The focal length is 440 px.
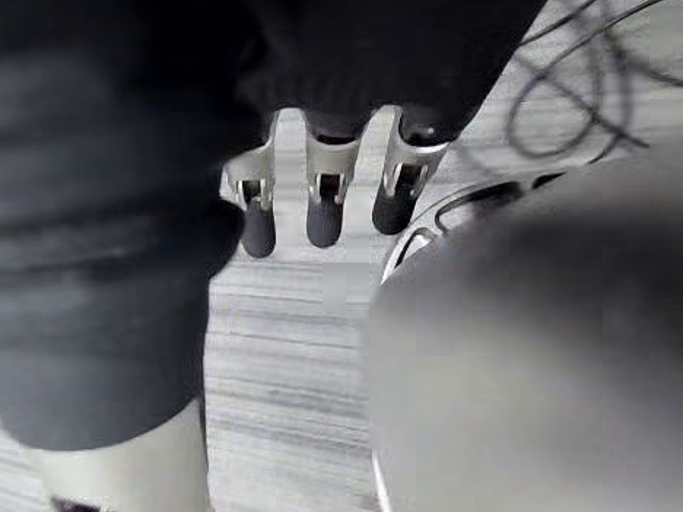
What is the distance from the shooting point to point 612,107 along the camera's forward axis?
551mm

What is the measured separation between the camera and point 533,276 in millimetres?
113

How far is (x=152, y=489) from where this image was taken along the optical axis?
0.066 metres

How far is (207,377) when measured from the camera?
676 mm

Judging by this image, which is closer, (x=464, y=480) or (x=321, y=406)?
(x=464, y=480)

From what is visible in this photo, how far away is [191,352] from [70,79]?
4.0cm

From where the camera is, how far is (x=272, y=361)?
64.5 centimetres

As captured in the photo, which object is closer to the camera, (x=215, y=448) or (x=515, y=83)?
(x=515, y=83)

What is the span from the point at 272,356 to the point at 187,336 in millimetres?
604

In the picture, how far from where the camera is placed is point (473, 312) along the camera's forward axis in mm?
113

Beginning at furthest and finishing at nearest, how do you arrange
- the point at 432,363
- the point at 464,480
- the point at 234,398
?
the point at 234,398, the point at 432,363, the point at 464,480

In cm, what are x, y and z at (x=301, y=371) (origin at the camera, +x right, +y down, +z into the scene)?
(-5.9, 16.9, 62.9)

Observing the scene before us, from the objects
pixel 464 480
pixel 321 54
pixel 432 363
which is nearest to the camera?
pixel 321 54

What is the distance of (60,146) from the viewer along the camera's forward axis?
4.3 centimetres

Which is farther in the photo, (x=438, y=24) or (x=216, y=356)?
(x=216, y=356)

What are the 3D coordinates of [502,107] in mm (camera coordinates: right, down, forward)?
(198, -182, 586)

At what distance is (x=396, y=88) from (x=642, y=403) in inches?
2.82

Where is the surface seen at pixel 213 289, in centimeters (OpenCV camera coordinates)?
(-20.3, 5.4, 68.5)

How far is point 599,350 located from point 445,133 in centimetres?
6.2

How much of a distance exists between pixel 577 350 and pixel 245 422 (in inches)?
24.98

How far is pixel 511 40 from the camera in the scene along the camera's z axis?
0.078m

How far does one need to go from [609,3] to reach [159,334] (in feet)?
2.202

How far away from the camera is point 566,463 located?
8.1 centimetres
